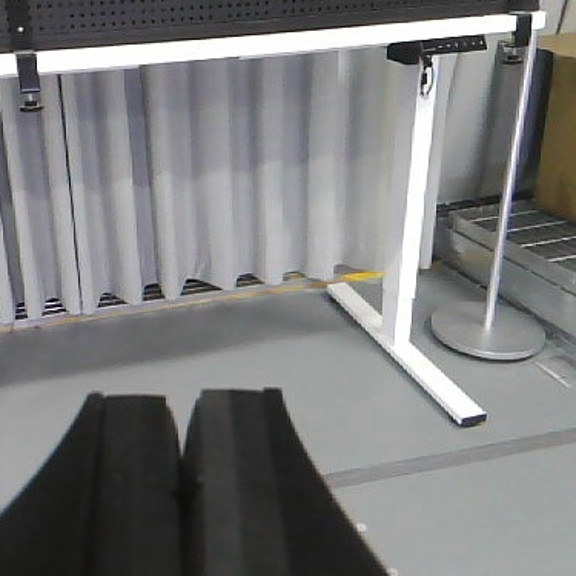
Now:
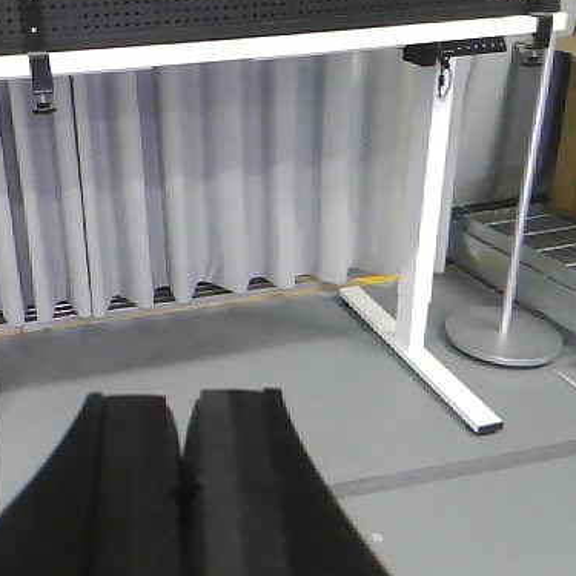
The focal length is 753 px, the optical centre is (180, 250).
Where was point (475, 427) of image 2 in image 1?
[458, 419]
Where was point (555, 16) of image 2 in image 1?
[534, 14]
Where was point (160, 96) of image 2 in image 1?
[148, 95]
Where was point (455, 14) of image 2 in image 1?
[436, 13]
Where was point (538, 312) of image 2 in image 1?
[521, 306]
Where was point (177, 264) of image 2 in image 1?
[166, 262]
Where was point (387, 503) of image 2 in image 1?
[373, 494]
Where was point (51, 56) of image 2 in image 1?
[38, 54]
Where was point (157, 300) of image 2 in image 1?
[146, 297]
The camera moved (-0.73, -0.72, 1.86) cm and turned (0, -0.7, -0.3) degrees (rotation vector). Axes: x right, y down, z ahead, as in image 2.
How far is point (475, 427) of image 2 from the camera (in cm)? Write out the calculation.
Same point in image 1: (458, 419)
Lens distortion: small
With the camera's turn undone = (458, 419) rotated by (0, 0.7, 0.3) degrees = (468, 421)
Disparity in x = 468 - 475 = -7 px, too small to triangulate
Depth ≈ 161.6 cm
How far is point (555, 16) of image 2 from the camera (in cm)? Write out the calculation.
Same point in image 1: (534, 14)
Lens distortion: small
With the camera's turn undone = (534, 14) rotated by (0, 0.7, 0.3) degrees = (547, 15)
Disparity in x = 547 - 555 = -8 px, too small to triangulate
Depth ≈ 131.8 cm
